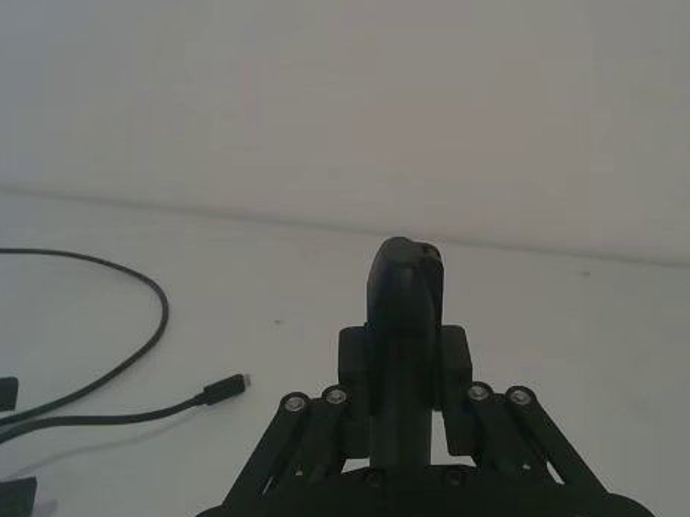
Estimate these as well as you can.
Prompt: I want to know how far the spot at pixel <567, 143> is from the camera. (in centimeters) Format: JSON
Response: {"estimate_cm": 47.0}

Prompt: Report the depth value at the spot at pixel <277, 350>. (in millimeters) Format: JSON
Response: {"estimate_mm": 424}

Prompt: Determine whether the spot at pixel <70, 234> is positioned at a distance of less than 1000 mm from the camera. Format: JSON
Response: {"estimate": true}

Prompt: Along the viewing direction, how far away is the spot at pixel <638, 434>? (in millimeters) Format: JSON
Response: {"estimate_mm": 347}

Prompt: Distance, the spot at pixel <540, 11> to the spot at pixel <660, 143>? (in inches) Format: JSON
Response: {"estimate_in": 5.8}

